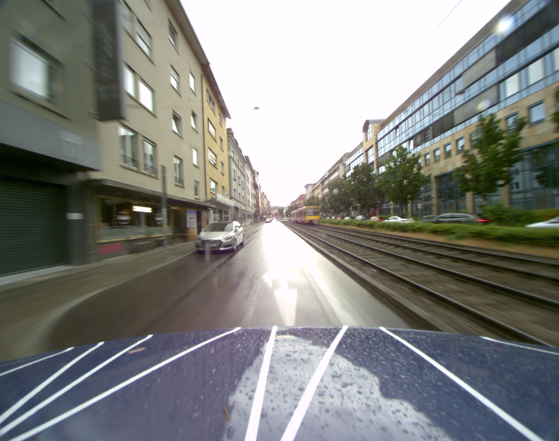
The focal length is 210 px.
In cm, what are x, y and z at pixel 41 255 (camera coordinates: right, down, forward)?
(-706, 103, 599)

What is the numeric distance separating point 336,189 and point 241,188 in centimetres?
2450

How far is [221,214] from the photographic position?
2749 cm

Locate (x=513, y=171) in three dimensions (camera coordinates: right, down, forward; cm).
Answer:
(2055, -431, 1881)

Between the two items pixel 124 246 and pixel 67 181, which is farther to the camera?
pixel 124 246

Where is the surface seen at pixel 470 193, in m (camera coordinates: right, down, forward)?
(16.64, -2.38, 18.50)

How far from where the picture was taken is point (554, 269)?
616 cm

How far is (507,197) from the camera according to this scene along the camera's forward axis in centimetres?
1879

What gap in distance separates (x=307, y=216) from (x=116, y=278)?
32.8 m

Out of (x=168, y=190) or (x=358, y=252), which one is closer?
(x=358, y=252)

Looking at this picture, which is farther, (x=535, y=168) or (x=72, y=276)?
(x=535, y=168)

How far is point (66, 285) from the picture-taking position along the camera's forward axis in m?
5.14

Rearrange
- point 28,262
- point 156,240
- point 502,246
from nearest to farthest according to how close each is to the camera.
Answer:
point 28,262 < point 502,246 < point 156,240

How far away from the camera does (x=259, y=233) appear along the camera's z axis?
23.5m

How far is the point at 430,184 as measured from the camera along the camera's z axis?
28.5 metres

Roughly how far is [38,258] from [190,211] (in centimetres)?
920

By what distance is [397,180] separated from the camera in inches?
1065

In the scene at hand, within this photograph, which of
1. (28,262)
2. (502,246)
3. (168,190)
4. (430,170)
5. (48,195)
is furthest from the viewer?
(430,170)

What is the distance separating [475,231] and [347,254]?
5.71 m

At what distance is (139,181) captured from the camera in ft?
32.8

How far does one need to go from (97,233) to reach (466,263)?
1360 cm

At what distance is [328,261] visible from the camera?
7.69m

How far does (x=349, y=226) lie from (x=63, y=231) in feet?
79.3
